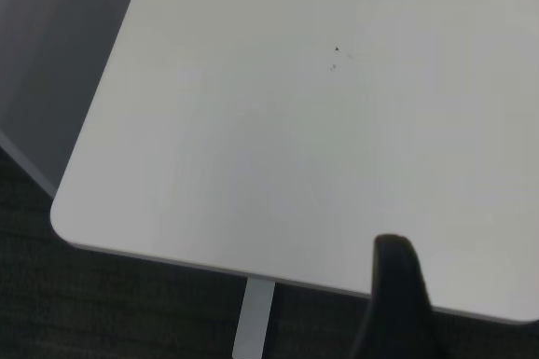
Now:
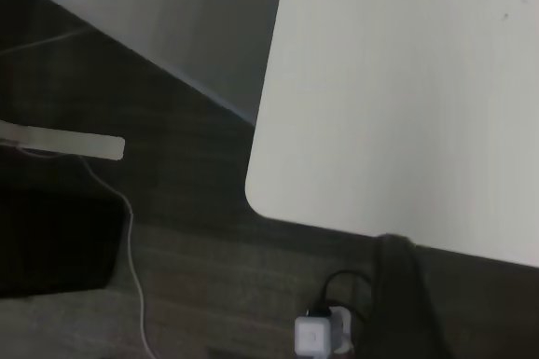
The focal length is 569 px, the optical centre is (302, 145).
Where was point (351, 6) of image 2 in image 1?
[194, 41]
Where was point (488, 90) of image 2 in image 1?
[319, 126]
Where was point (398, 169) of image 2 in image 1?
[228, 194]
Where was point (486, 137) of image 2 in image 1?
[315, 167]
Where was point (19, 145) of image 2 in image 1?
out of view
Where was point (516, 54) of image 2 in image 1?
[344, 97]
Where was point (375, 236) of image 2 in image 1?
[196, 263]
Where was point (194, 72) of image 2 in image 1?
[11, 130]
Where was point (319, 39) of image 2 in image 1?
[158, 67]
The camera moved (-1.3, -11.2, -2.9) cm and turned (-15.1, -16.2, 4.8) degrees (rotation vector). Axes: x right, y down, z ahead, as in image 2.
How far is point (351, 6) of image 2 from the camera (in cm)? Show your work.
Same point in image 1: (194, 41)
Lens distortion: small
Without the rotation = (194, 41) rotated by (15.1, 16.2, -4.8) degrees = (339, -120)
Parallax in y = -120 - 6 = -126 px
Pixels from centre = -120 - 145 = -265 px
Depth = (focal length * move down - pixels from centre * move ahead) / parallax = (569 * (-11.2) - (-265) * (-2.9)) / (-126) = (-6372.8 - 768.5) / (-126) = -7141.3 / (-126) = 56.7 cm
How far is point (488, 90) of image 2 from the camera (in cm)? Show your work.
Same point in image 1: (319, 126)
Lens distortion: small
Without the rotation = (319, 126) rotated by (15.1, 16.2, -4.8) degrees = (483, -44)
Parallax in y = -44 - 90 = -134 px
Pixels from centre = -44 - 145 = -189 px
Depth = (focal length * move down - pixels from centre * move ahead) / parallax = (569 * (-11.2) - (-189) * (-2.9)) / (-134) = (-6372.8 - 548.1) / (-134) = -6920.9 / (-134) = 51.6 cm
